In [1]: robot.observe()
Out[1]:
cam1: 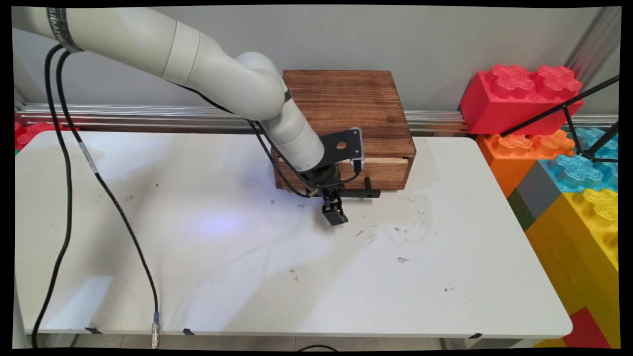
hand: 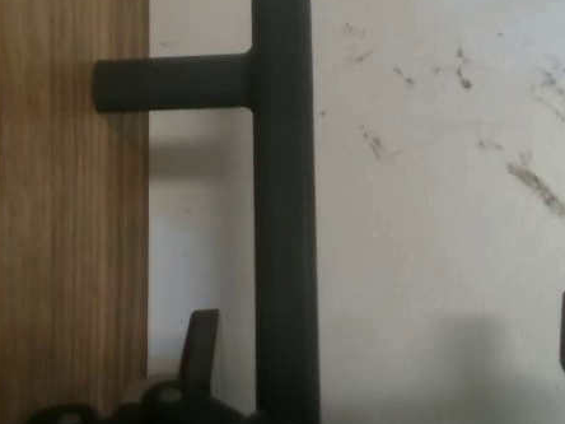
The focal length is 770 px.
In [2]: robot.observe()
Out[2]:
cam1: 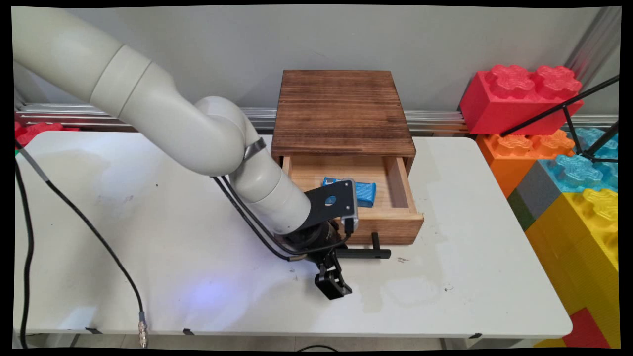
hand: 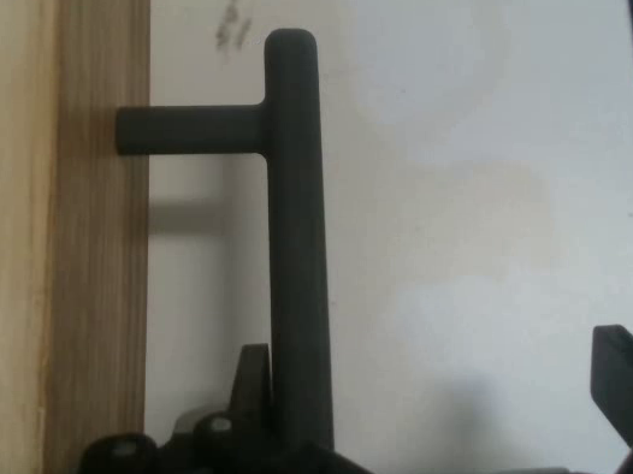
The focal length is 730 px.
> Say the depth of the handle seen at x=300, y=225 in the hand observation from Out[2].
15.9cm
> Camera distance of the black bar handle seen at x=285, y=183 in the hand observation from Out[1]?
18.1cm
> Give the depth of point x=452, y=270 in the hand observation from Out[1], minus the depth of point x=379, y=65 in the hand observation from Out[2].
-3.7cm
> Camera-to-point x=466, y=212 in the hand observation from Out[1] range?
24.6cm
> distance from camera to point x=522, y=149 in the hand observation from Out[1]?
24.7cm
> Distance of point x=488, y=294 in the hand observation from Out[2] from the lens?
26.2cm
